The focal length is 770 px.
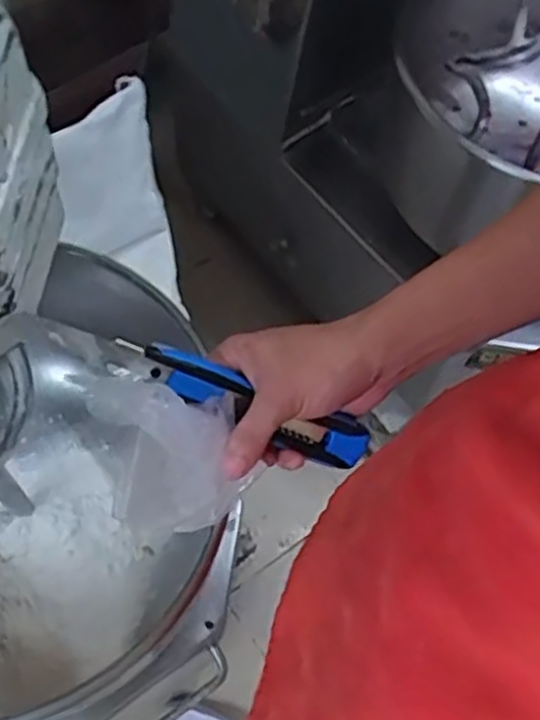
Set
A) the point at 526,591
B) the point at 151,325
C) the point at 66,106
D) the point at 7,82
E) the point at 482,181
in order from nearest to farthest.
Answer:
the point at 526,591
the point at 7,82
the point at 151,325
the point at 482,181
the point at 66,106

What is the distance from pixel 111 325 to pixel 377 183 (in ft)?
1.960

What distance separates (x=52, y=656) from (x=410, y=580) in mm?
515

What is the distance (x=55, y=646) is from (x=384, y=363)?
0.558 metres

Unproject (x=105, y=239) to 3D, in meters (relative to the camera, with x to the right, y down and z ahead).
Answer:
(-0.216, -0.156, 1.004)

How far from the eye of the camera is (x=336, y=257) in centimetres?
172.3

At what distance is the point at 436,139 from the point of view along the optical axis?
1.027 meters

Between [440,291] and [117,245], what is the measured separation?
0.664 meters

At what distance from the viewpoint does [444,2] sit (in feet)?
3.455

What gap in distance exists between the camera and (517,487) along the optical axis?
14.83 inches

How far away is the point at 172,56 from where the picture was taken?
1.408m

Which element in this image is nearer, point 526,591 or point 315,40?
point 526,591

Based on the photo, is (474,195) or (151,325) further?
(474,195)

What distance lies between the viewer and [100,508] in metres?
0.890

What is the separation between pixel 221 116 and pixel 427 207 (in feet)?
1.992

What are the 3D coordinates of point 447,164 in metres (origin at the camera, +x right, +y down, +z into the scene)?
(0.231, -0.255, 1.029)

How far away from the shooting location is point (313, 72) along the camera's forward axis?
1.090 meters

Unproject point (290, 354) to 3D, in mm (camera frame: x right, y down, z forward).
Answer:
(12, -2, 441)

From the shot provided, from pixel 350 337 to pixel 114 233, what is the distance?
64.0cm

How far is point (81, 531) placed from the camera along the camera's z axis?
86.6cm

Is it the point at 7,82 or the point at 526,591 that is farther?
the point at 7,82

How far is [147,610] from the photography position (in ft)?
2.785

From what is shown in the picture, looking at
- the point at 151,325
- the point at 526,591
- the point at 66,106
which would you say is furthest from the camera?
the point at 66,106
